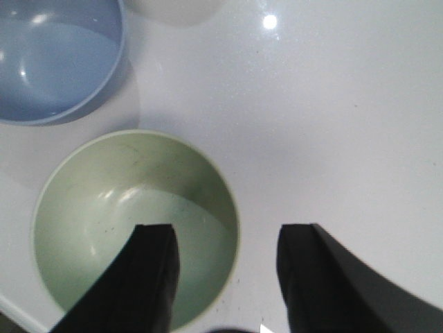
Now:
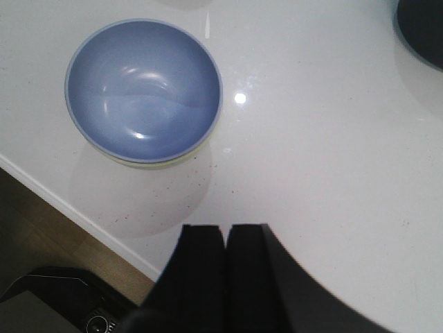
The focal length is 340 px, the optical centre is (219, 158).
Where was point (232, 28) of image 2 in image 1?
[252, 54]
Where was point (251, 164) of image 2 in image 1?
hidden
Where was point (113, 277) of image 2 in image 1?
hidden
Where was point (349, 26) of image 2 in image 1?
[430, 34]
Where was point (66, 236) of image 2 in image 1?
hidden
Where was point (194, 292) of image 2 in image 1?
on the gripper
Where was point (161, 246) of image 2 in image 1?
out of view
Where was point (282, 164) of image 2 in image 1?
hidden
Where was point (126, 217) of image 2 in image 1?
out of view
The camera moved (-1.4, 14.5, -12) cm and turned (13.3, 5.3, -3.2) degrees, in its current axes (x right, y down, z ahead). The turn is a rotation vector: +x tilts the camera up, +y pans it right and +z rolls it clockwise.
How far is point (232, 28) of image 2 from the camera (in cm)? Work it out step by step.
Match in image 1: (252, 54)
Lens distortion: small
With the camera's turn undone = (252, 54) rotated by (-13.3, -5.3, 3.2) degrees = (223, 137)
Disparity in y = 137 - 28 = 109 px
Pixels from centre = 137 - 158 = -21 px
Depth = (focal length × move down - pixels from centre × move ahead) / disparity = (340 × 14.5 - (-21) × (-12)) / 109 = (4930 - 252) / 109 = 4678 / 109 = 42.9 cm
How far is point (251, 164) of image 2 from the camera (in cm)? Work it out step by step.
Match in image 1: hidden, so can't triangulate
Estimated depth ≈ 35.9 cm
